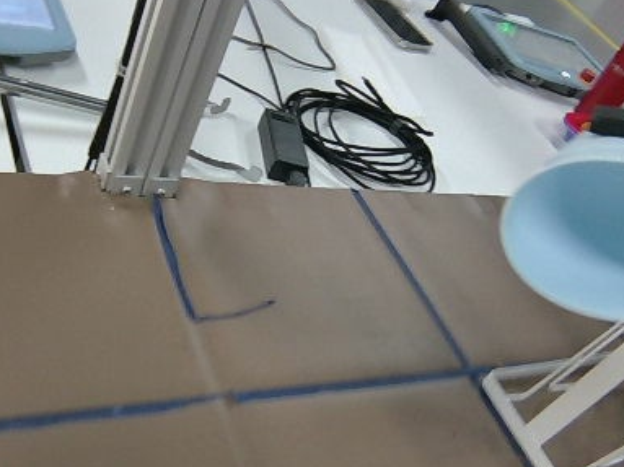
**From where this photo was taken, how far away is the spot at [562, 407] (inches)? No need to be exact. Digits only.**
23

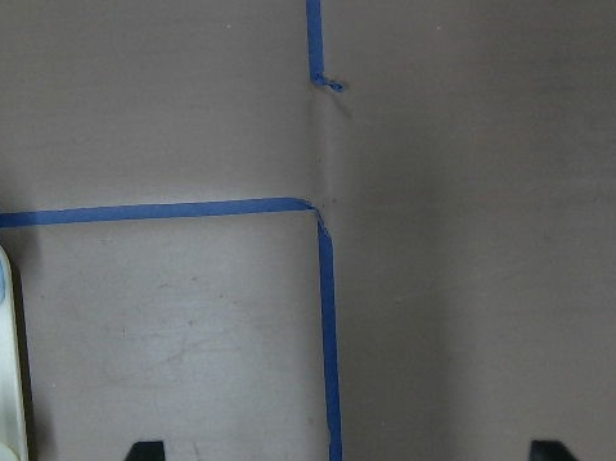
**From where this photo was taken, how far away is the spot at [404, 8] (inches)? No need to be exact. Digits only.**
16

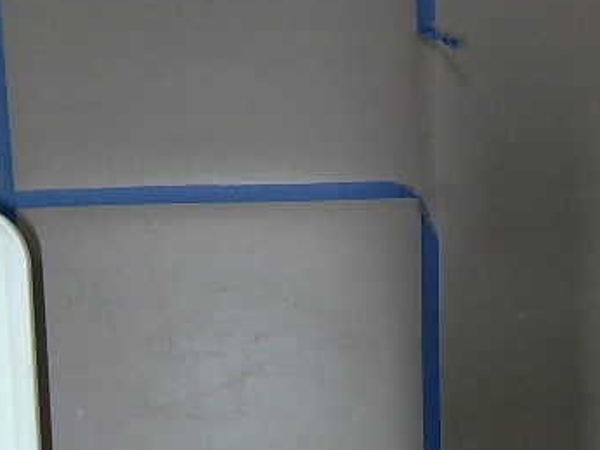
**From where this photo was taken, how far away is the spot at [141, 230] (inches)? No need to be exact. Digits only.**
19

